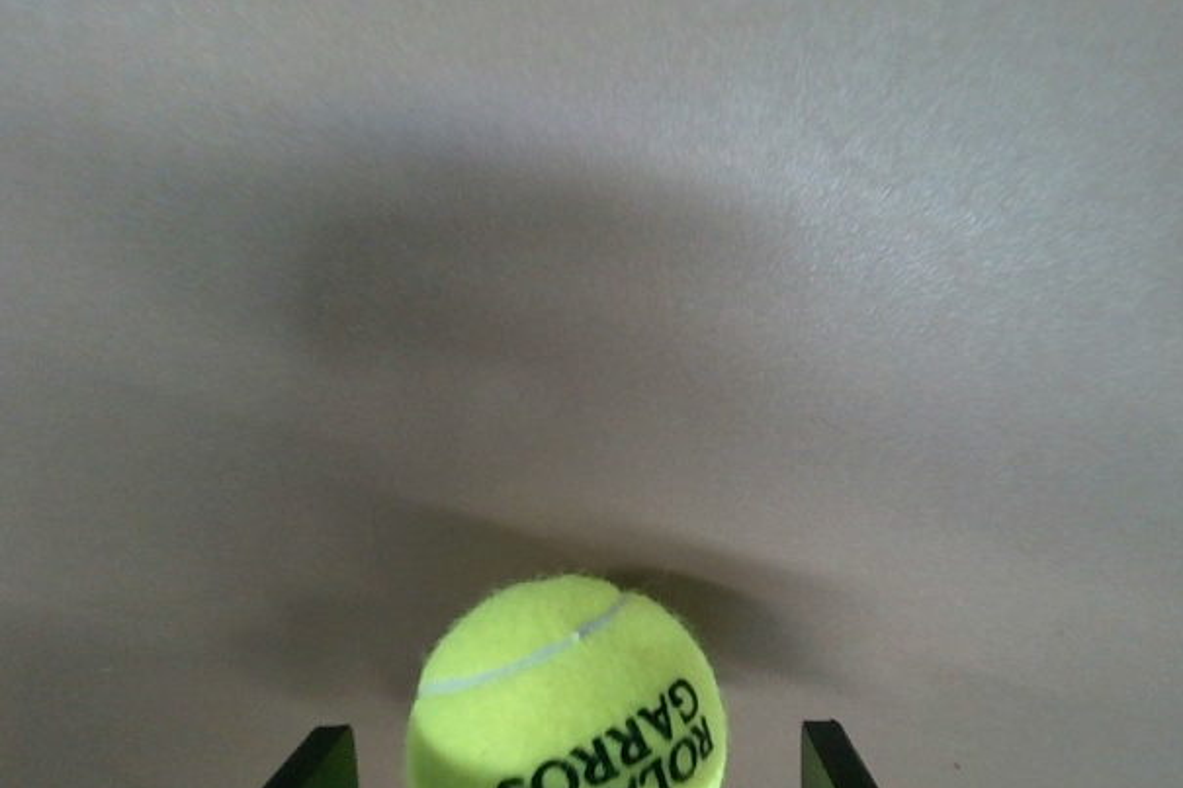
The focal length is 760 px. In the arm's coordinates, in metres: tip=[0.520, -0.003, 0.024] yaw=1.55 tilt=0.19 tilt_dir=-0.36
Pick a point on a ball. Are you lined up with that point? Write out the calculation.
Ball: at (568, 757)
Going straight down, the gripper lands at: (580, 743)
Gap right in the image ≈ 0.001 m
Gap up in the image ≈ 0.017 m
Image right, in the arm's axes = (cos(yaw), sin(yaw)) = (cos(1.55), sin(1.55)) = (0.021, 1.000)
Image up, in the arm's axes = (-sin(yaw), cos(yaw)) = (-1.000, 0.021)
Move = gap right * image right + gap up * image up = 0.001 * (0.021, 1.000) + 0.017 * (-1.000, 0.021) = (-0.017, 0.001) m
Target = tip + move = (0.520, -0.003) + (-0.017, 0.001) = (0.503, -0.002) m
Distance to move = sqrt((-0.017)^2 + 0.001^2) = 0.017 m
Lined up (within 0.02 m)? 0.017 < 0.02, so yes
